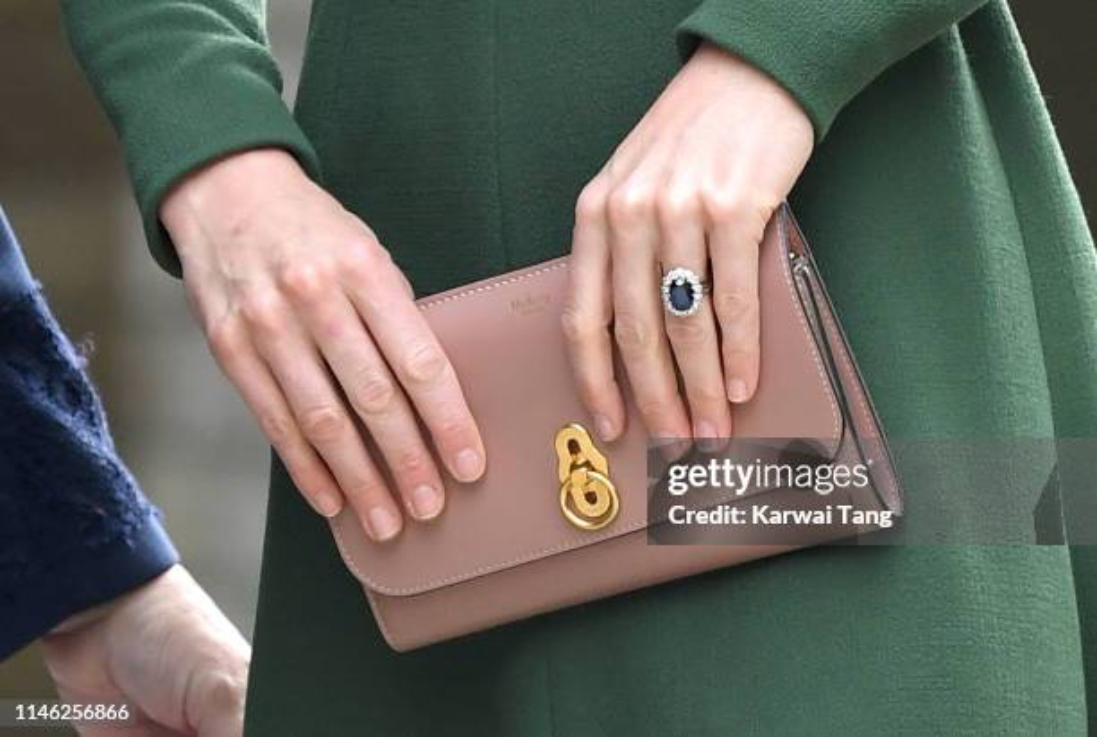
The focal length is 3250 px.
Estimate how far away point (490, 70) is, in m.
1.351
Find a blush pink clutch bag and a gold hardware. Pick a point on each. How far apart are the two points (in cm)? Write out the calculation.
Blush pink clutch bag: at (542, 465), depth ~ 130.7 cm
Gold hardware: at (585, 479), depth ~ 130.1 cm
Offset in the image plane ~ 1.8 cm
Depth offset = 130.7 - 130.1 = 0.6 cm
Total distance = sqrt(offset in the image plane**2 + depth offset**2) = sqrt(1.8**2 + 0.6**2) = 1.9 cm
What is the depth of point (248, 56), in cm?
136.6
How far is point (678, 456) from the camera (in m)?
1.280
